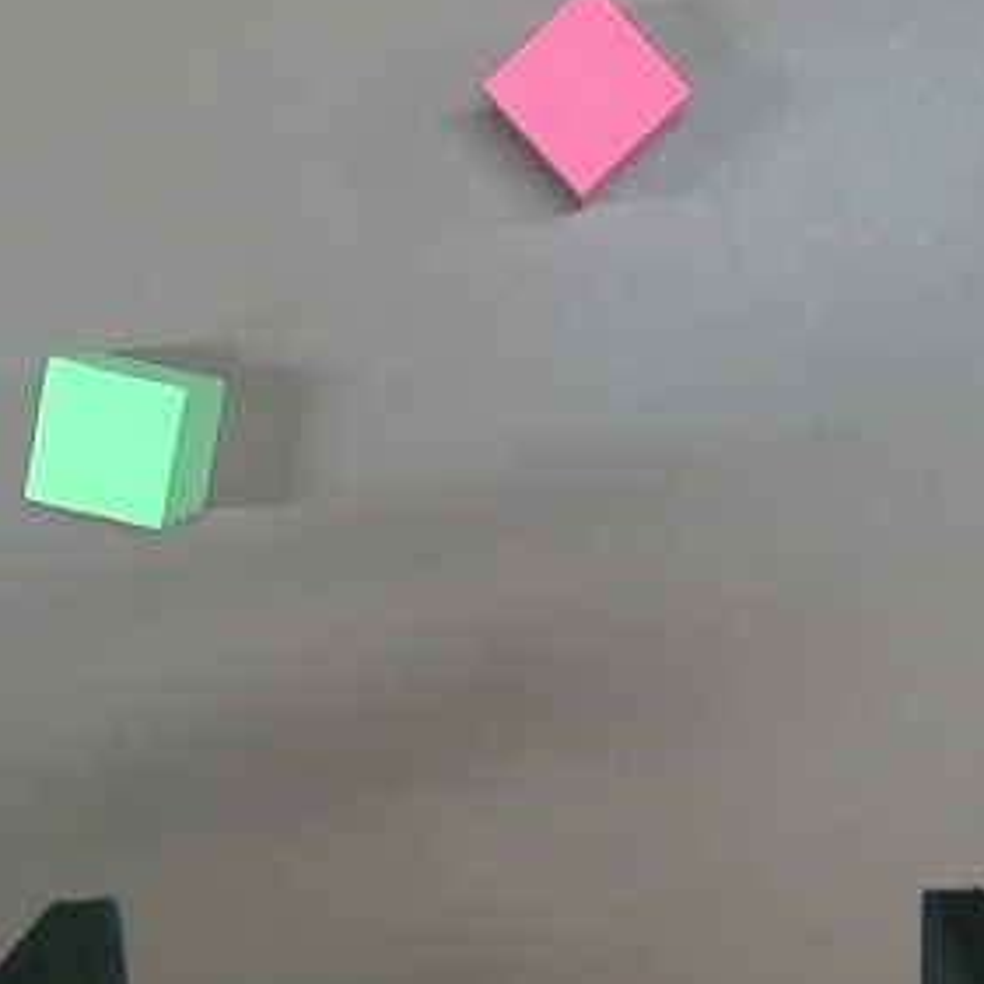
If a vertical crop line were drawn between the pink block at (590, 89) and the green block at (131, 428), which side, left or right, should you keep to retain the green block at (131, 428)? Left
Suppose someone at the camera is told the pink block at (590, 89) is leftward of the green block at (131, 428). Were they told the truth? No
